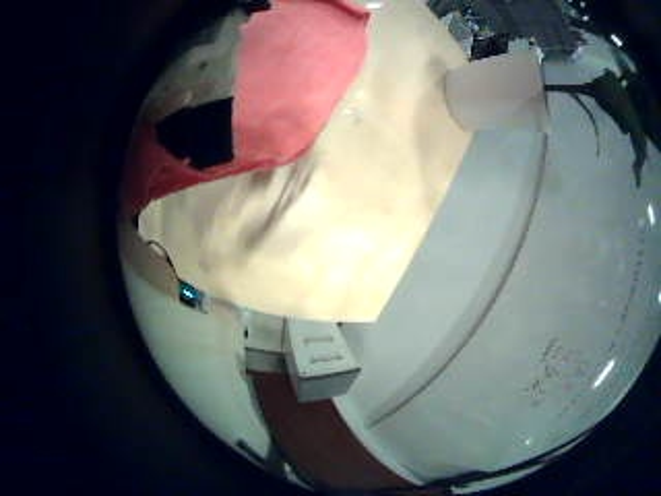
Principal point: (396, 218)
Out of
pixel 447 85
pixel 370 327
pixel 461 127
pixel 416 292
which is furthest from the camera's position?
pixel 370 327

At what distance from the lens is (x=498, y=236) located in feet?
2.073

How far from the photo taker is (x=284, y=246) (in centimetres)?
19.2

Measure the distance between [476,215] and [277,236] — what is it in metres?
0.797

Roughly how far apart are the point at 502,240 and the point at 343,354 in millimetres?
1145

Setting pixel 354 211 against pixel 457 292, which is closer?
pixel 354 211

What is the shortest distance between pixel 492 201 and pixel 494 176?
0.486 feet

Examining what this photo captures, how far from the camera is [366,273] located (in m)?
0.297

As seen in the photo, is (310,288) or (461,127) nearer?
(310,288)

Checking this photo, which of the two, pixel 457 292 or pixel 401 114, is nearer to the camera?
pixel 401 114

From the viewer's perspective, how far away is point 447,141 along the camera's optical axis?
328 millimetres

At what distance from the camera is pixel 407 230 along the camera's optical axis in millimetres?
332

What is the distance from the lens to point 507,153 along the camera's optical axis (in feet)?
2.336

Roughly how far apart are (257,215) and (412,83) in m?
0.337

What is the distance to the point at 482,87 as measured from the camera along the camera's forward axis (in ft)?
0.692

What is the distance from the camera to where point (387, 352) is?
0.754 metres

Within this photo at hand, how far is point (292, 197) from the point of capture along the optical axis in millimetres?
187

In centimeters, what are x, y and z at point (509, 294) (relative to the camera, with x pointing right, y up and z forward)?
(46.8, -31.6, 51.3)

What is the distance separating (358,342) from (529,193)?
4.584 ft

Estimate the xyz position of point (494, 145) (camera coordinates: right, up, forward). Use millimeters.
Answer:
(587, 436, 777)

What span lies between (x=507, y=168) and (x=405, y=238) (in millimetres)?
741

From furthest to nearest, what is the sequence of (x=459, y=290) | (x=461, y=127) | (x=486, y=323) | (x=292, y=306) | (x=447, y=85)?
1. (x=459, y=290)
2. (x=486, y=323)
3. (x=461, y=127)
4. (x=447, y=85)
5. (x=292, y=306)

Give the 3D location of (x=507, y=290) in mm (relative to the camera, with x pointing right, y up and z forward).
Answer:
(463, -301, 524)
